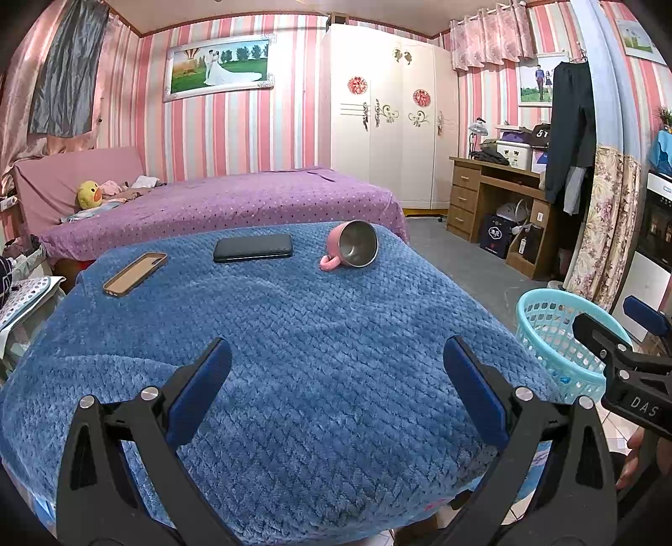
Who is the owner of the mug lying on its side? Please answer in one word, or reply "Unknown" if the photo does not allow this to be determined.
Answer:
Unknown
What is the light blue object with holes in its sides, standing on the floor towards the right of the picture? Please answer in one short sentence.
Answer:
It is a plastic basket.
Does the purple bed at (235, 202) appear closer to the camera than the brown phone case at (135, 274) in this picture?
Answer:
No
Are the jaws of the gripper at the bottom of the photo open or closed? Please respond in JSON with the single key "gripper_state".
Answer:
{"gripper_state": "open"}
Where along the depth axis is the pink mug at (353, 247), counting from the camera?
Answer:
It's 47.4 cm away.
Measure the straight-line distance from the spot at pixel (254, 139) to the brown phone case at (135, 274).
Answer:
roughly 273.6 cm
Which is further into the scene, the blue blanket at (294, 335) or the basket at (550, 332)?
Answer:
Farther: the basket
